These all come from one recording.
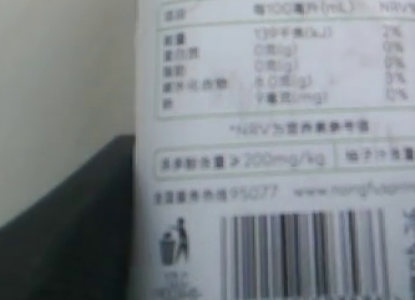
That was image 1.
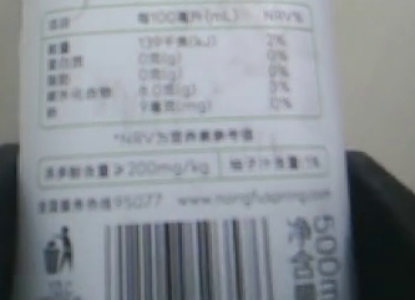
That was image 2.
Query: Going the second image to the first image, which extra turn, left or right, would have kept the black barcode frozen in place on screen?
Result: right
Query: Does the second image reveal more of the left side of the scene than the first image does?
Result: no
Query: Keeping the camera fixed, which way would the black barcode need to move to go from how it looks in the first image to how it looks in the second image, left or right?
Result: left
